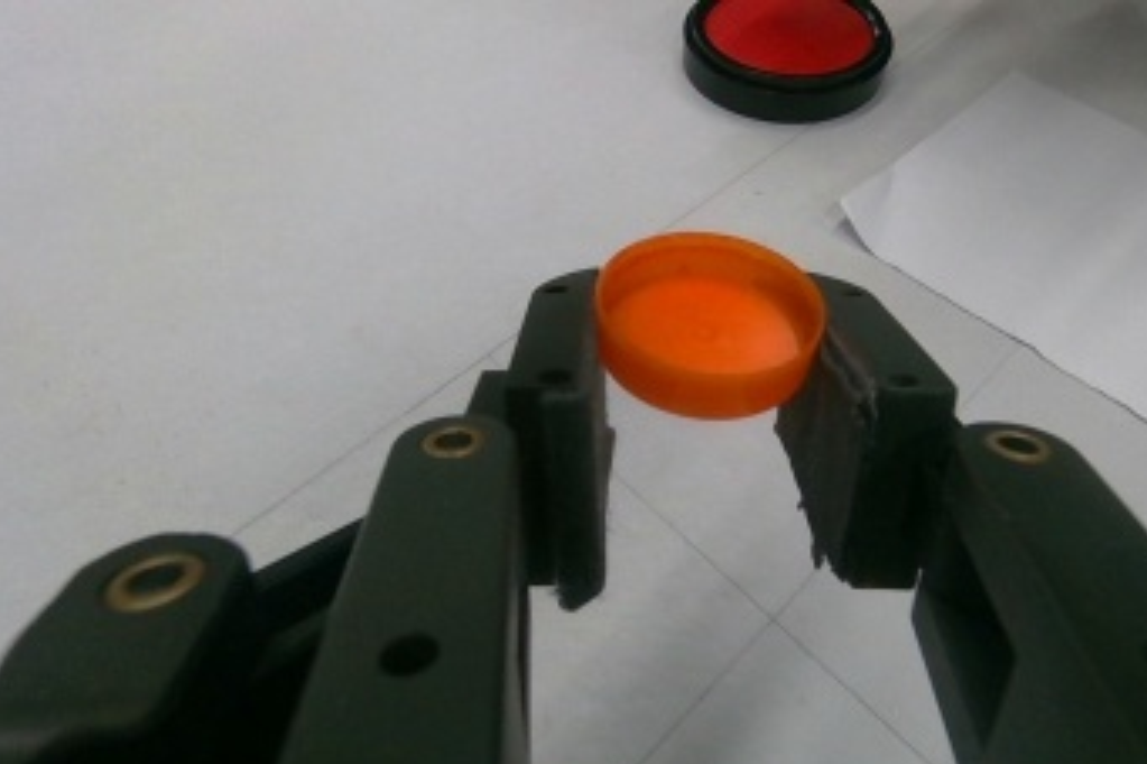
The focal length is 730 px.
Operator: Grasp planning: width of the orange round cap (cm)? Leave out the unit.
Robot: 3.2
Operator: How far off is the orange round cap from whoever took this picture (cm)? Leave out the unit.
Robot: 10.4
